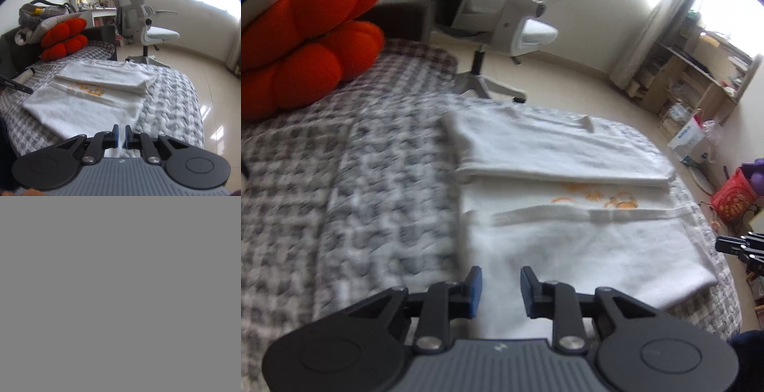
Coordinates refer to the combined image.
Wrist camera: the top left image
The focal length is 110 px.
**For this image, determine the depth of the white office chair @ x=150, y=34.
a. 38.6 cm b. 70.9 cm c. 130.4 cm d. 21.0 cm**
b

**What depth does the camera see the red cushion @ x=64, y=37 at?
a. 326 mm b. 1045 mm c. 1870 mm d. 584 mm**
d

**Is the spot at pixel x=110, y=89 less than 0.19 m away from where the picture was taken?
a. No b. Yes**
a

